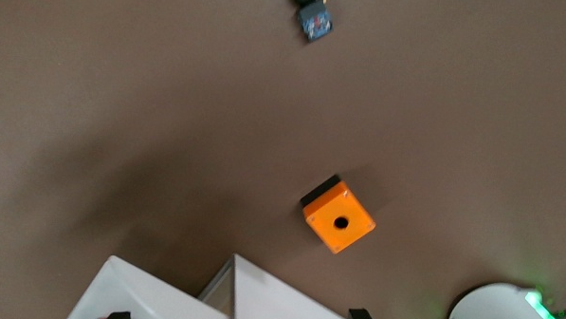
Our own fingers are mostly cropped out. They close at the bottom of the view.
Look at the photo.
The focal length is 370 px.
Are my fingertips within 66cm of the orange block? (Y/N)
Y

